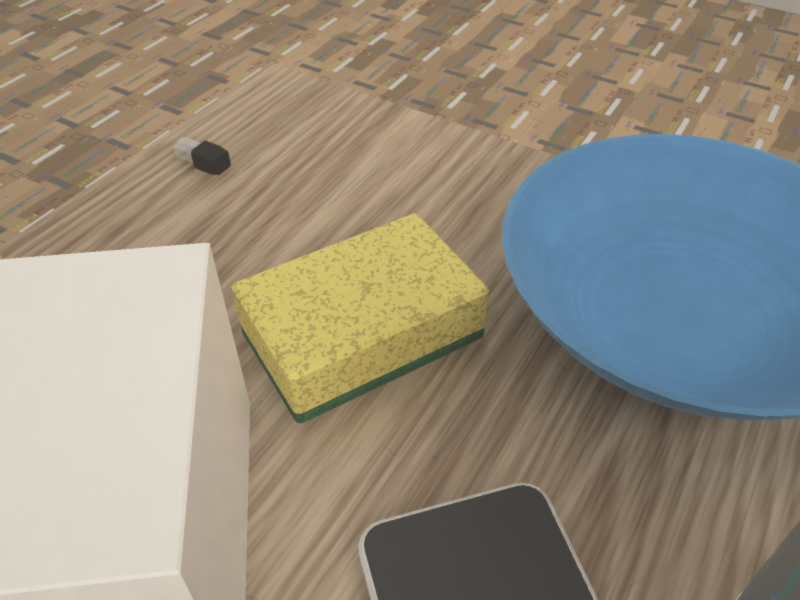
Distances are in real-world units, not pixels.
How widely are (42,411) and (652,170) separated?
0.31 meters

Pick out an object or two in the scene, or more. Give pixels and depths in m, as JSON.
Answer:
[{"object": "plug", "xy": [203, 155], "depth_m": 0.427}, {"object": "sponge", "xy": [359, 314], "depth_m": 0.313}]

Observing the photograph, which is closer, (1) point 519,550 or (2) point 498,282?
(1) point 519,550

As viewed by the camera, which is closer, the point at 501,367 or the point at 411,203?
the point at 501,367

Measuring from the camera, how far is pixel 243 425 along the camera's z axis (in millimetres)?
294

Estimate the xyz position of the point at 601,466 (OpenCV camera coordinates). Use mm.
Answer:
(82, 67, 299)

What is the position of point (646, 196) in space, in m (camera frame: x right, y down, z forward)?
(0.130, -0.055, 0.389)

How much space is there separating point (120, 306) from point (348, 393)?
0.378 ft

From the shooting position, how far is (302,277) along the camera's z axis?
0.33 m

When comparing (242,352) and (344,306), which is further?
(242,352)

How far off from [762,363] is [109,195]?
0.35 m

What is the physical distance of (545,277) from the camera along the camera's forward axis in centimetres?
35.0

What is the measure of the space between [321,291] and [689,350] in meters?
0.17

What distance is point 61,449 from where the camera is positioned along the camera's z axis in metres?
0.19

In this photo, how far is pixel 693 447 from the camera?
0.30m

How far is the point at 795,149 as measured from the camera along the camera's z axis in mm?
1527

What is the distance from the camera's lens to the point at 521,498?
280 millimetres

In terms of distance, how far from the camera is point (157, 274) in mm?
240
